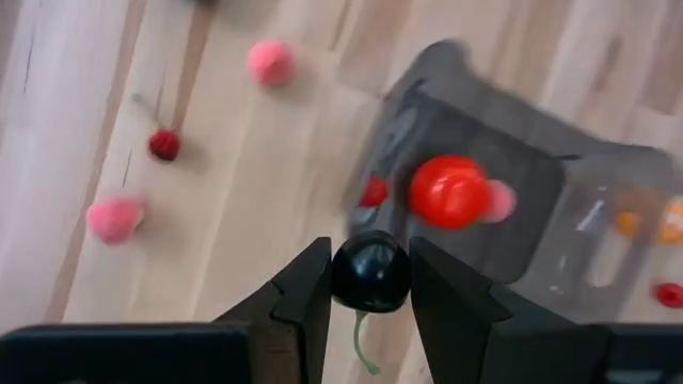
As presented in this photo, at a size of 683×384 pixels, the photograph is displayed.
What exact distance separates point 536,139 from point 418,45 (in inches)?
4.86

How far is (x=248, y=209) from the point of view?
0.264 metres

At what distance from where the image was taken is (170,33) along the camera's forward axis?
24.2 cm

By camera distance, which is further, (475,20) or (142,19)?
(475,20)

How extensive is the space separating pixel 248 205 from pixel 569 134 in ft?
0.807

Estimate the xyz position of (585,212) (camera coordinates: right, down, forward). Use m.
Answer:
(0.197, 0.014, 0.280)

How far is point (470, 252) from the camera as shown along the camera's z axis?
0.297 metres

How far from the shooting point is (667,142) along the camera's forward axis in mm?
315

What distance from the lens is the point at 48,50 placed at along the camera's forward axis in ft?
0.756

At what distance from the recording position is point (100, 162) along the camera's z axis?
0.243 m

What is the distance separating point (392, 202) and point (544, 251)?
0.476ft

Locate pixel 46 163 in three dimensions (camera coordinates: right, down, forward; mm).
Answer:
(-207, -22, 238)

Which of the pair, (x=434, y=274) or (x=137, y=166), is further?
(x=137, y=166)

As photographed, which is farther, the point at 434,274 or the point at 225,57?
the point at 225,57

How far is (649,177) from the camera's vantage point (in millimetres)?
238

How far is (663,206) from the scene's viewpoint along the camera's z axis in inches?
9.05

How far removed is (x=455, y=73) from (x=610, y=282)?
7.19 inches

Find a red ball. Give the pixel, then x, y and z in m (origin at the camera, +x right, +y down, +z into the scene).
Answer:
[448,191], at (0.073, -0.003, 0.241)

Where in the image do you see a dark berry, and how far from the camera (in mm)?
(371,271), 100 mm
